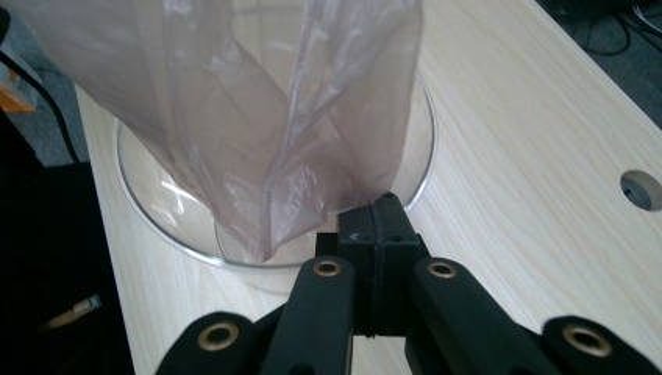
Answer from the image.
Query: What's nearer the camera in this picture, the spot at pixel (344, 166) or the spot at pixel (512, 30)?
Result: the spot at pixel (344, 166)
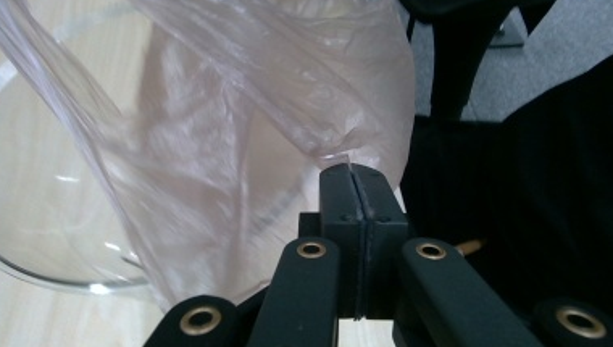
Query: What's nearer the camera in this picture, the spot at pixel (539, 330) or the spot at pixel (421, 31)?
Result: the spot at pixel (539, 330)
